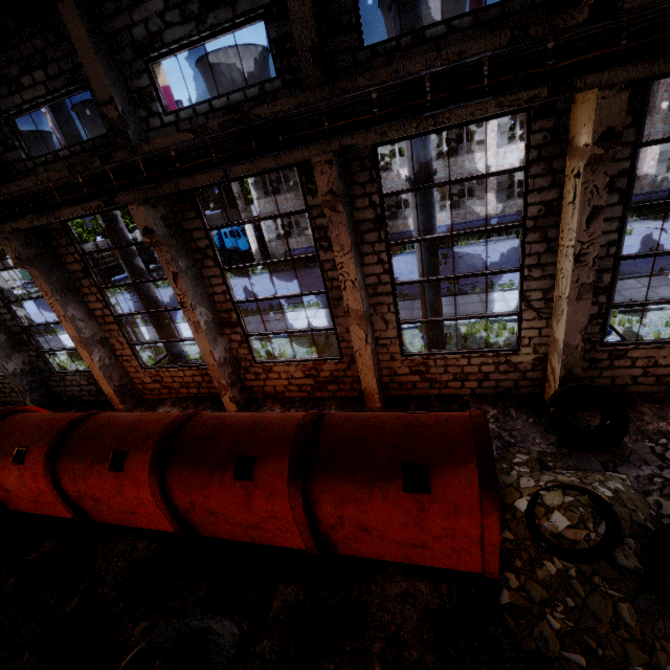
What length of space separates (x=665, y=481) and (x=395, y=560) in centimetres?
501

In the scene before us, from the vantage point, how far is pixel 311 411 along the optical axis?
665 cm

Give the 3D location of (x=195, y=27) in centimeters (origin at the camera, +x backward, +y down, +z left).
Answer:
(-653, -599, 272)

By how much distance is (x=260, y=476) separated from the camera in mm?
5875

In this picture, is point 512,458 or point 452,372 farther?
point 452,372

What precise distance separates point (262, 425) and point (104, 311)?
7.86 meters

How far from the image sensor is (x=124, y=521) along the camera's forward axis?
297 inches

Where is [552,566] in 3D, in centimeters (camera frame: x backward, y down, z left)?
(-510, 353, -331)

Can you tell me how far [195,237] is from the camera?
28.7ft

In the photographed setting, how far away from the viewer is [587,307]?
658 cm

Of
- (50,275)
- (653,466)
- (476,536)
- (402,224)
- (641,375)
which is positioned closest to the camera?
(476,536)

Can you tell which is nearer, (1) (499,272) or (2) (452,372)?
(1) (499,272)

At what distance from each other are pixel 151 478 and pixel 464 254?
20244 mm

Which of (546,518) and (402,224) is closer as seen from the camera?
(546,518)

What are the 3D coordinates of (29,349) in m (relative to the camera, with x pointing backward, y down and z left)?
(-12.68, 0.53, 11.55)

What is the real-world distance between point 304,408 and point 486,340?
6971 millimetres

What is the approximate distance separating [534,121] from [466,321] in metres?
8.27

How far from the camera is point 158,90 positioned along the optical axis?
7.31m

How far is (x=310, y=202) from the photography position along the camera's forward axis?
7.63m

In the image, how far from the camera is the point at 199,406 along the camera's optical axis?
11.2 meters

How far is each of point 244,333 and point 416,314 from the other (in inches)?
328

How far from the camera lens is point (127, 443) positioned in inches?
277

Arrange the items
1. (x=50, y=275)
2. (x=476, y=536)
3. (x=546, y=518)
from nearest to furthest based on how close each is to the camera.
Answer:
(x=476, y=536), (x=546, y=518), (x=50, y=275)
